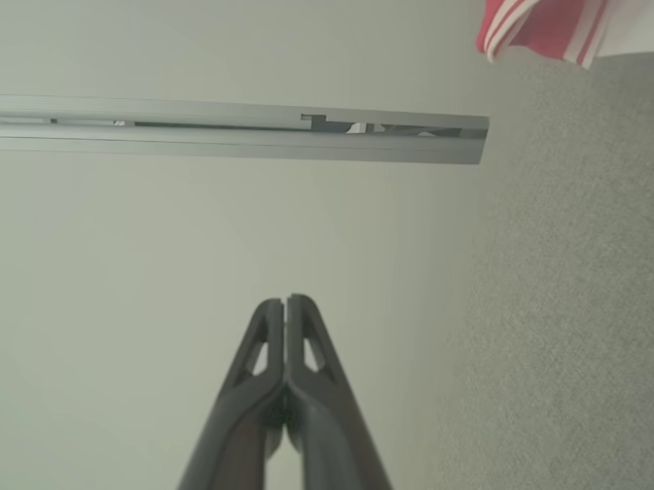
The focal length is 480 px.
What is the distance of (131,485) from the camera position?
102.3cm

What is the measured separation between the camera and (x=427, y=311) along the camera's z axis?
843 mm

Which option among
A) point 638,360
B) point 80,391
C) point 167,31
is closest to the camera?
point 638,360

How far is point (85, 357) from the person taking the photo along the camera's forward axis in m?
0.85

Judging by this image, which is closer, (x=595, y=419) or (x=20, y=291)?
(x=595, y=419)

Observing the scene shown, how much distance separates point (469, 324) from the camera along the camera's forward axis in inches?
14.98

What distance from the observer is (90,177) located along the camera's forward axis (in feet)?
2.29

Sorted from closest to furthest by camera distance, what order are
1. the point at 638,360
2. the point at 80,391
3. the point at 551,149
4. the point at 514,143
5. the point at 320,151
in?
1. the point at 638,360
2. the point at 551,149
3. the point at 514,143
4. the point at 320,151
5. the point at 80,391

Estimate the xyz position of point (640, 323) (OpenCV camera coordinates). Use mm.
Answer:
(126, 32, 202)

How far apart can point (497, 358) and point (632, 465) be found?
127 mm

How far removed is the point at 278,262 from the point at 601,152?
591mm

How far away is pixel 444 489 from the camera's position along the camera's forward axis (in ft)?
1.35

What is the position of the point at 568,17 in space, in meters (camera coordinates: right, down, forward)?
(0.097, -0.092, 0.204)

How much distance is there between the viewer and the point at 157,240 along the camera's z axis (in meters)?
0.75

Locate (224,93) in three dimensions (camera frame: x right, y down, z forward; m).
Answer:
(-0.144, -0.210, 0.663)

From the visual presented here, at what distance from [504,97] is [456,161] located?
0.36 m

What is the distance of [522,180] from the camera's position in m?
0.32

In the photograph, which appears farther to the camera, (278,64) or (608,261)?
(278,64)

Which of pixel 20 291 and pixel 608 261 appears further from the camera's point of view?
pixel 20 291

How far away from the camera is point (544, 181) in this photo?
28.7 centimetres

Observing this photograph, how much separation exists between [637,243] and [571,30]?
0.301ft

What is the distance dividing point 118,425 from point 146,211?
0.50 meters

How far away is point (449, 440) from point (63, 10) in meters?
0.68
